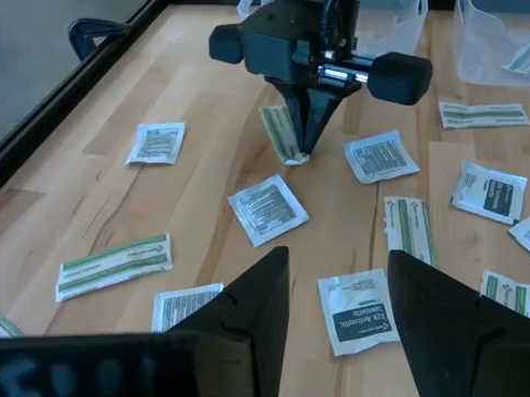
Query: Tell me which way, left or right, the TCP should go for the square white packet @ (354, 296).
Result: Right
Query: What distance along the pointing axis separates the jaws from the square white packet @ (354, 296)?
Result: 12.2 cm
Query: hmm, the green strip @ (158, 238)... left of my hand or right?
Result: Left
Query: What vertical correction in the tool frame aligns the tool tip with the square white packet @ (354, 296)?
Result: 9.6 cm down
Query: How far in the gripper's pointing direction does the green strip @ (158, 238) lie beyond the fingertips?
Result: 17.1 cm
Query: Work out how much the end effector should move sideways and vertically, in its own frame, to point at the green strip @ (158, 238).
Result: 13.7 cm left / 7.5 cm down
